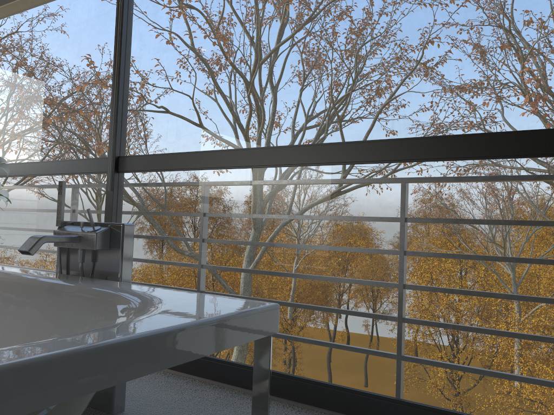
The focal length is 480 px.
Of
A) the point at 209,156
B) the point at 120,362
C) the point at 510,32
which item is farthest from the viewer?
the point at 510,32

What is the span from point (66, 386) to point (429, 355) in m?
52.7

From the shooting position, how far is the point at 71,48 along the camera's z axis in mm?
4868

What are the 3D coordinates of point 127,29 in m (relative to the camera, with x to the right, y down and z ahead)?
(-1.91, -2.22, 6.15)

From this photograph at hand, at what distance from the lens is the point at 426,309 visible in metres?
49.9

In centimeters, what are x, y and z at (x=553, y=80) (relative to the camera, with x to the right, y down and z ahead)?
(189, -84, 327)

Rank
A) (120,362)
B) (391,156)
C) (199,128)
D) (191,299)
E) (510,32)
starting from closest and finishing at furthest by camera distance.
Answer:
(120,362), (191,299), (391,156), (199,128), (510,32)

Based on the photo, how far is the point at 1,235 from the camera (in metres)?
5.04

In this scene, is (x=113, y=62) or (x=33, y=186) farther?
(x=33, y=186)

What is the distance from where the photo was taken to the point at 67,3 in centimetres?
496

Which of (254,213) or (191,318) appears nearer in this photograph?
(191,318)

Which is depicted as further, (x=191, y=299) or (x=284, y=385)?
(x=284, y=385)

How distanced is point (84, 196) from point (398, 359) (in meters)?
3.32

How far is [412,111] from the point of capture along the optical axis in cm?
349

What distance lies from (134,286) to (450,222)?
3.94 m

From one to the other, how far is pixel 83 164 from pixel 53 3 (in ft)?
10.4

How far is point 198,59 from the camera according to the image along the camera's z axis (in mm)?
16664

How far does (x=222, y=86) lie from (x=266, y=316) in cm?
296

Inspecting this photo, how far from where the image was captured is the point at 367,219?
16.6 feet

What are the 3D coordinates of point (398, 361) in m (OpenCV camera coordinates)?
(1.17, 1.53, 4.61)

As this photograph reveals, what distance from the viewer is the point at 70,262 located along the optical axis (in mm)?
1969

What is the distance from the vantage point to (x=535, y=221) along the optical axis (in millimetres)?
4744

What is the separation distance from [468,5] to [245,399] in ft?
10.3
